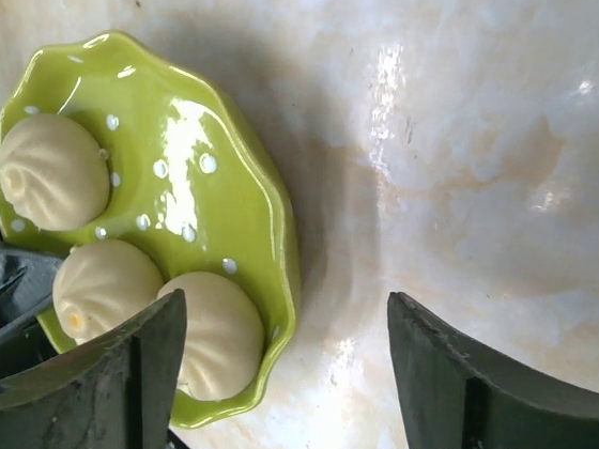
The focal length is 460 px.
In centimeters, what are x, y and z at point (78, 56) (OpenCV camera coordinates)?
(-9.9, -7.5, 20.8)

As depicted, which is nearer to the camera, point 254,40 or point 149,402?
point 149,402

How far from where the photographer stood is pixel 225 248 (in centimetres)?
21.9

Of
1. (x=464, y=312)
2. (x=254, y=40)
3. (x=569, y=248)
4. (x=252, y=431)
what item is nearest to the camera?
(x=569, y=248)

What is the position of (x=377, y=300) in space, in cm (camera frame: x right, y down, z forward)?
(3.3, 3.2, 19.5)

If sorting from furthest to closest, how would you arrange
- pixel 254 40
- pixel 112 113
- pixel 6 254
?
pixel 6 254 > pixel 112 113 > pixel 254 40

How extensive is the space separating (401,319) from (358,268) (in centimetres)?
7.0

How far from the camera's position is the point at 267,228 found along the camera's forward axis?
0.651 feet

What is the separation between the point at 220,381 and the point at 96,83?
151 mm

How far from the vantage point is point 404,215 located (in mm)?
176

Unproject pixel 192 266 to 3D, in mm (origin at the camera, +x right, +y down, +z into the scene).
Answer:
(-54, 21, 232)

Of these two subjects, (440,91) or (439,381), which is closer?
(439,381)

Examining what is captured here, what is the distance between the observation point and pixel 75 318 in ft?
0.700

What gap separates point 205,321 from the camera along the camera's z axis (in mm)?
197

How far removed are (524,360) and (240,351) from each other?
4.45 inches

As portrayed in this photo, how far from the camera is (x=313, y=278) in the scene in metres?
0.216

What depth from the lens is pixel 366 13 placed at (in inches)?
6.51

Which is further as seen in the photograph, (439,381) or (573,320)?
(573,320)

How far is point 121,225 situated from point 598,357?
22.0 centimetres

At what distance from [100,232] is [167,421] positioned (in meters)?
0.158

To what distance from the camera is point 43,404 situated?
0.209 ft

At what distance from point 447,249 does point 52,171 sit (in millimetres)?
179

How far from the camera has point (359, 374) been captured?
213 millimetres
